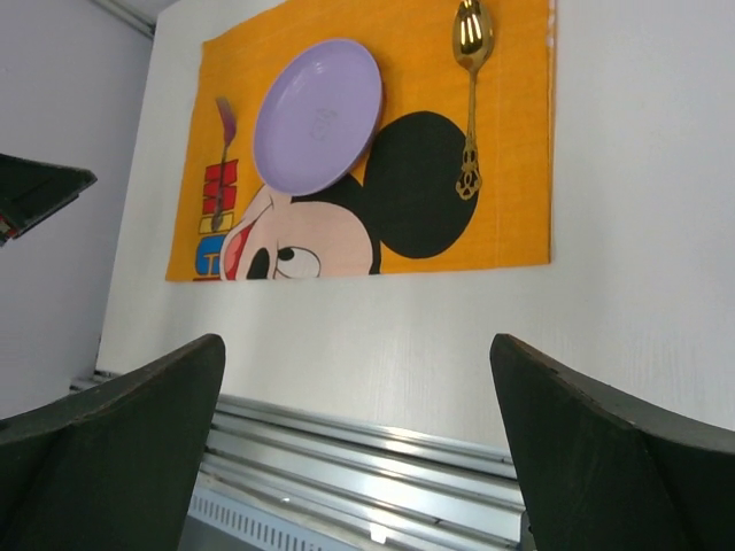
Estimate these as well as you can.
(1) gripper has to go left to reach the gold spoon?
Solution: no
